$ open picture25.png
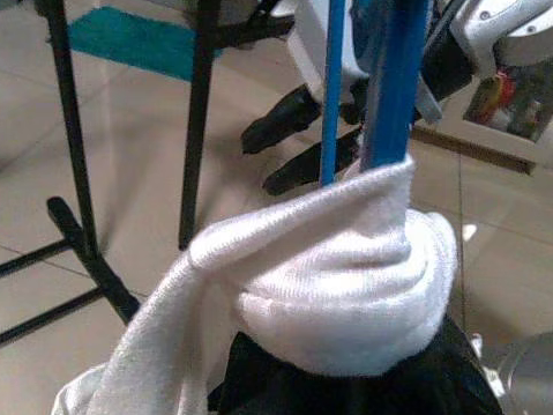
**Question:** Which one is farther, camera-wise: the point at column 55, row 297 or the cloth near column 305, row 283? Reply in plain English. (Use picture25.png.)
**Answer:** I'd go with the point at column 55, row 297.

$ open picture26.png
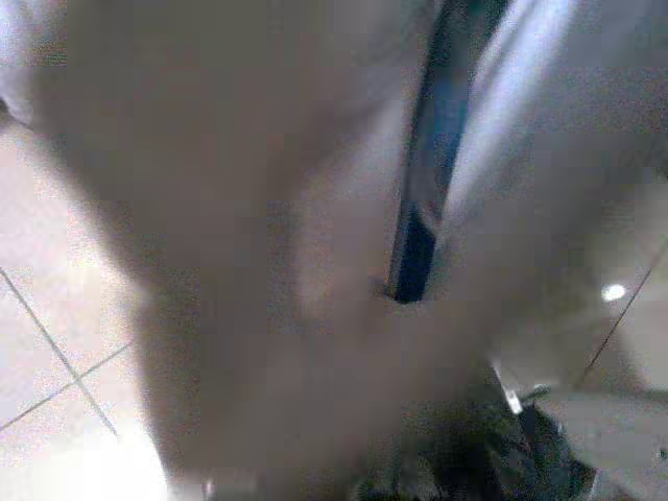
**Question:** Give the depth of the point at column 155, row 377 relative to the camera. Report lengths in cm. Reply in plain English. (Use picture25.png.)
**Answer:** It's 7.7 centimeters away.

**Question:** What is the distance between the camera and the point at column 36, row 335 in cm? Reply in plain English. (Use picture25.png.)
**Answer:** The camera is 81.4 centimeters from the point at column 36, row 335.

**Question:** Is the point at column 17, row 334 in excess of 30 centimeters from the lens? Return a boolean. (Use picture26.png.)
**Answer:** true

